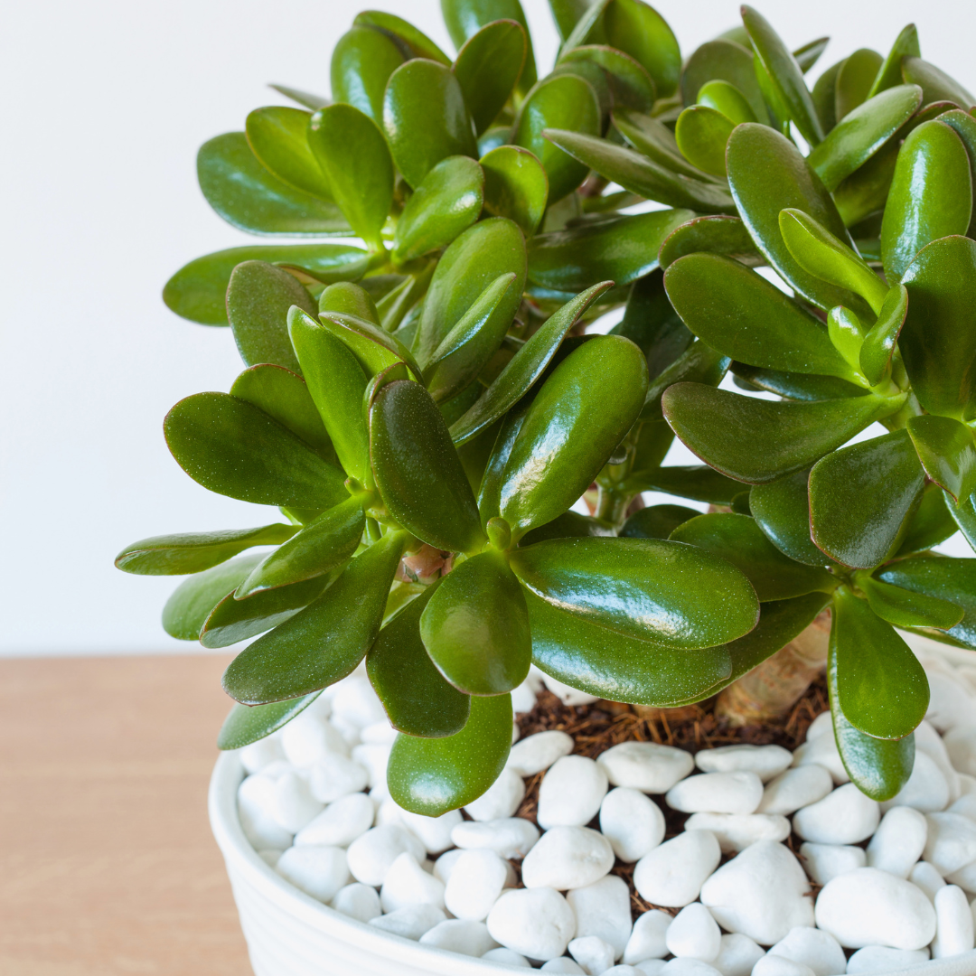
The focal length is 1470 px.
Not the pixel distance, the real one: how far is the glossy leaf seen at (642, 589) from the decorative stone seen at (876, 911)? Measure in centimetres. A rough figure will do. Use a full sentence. As the crow flies, the glossy leaf seen at (642, 589) to the decorative stone seen at (876, 911) is 15 centimetres.
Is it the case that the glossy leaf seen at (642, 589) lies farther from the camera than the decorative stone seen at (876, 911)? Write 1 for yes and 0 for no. 0
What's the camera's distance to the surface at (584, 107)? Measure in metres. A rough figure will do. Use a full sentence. The z-distance from the camera to the surface at (584, 107) is 0.36 metres.
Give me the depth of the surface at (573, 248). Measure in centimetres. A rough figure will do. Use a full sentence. The range from the camera to the surface at (573, 248) is 36 centimetres.
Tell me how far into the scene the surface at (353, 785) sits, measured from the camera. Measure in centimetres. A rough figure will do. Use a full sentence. From where the picture was taken, the surface at (353, 785) is about 46 centimetres away.
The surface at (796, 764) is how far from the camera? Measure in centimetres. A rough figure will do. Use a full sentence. Seen from the camera, the surface at (796, 764) lies at a depth of 45 centimetres.
